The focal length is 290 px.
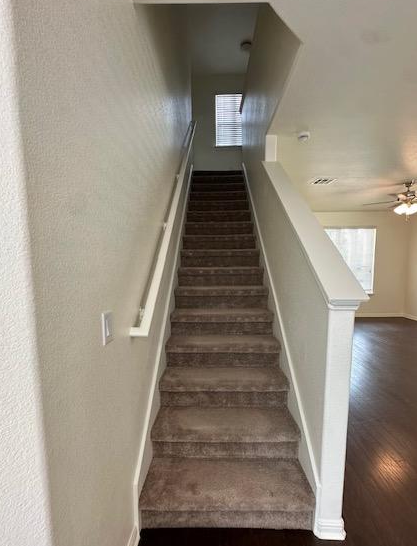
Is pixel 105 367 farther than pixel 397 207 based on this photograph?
No

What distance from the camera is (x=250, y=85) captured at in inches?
153

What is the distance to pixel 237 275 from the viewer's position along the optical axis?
9.62 ft

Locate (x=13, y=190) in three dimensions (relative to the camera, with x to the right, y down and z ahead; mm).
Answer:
(-411, -172, 629)

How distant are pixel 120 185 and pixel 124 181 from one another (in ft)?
0.20

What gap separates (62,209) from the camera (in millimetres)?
781

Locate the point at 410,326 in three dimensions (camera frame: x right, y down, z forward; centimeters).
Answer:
(415, 112, 599)

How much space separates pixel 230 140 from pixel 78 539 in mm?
6359

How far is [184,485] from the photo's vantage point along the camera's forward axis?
1.46 m

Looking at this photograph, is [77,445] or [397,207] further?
[397,207]

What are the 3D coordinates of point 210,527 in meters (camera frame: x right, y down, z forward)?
(0.01, 1.27, 1.39)

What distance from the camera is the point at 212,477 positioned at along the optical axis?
1514mm

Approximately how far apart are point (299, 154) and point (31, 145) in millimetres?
3381

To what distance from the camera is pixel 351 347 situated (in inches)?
51.9

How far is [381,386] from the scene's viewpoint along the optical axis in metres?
3.05

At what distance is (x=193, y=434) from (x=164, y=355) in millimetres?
615

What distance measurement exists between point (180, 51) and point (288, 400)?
3719mm

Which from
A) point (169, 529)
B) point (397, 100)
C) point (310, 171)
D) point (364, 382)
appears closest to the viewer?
point (169, 529)

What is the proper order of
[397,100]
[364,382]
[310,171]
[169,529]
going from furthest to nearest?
[310,171] > [364,382] > [397,100] > [169,529]

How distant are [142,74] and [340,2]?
972 millimetres

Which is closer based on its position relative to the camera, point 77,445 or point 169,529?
point 77,445

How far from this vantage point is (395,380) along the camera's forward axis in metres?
3.23

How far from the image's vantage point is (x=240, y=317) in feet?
7.85
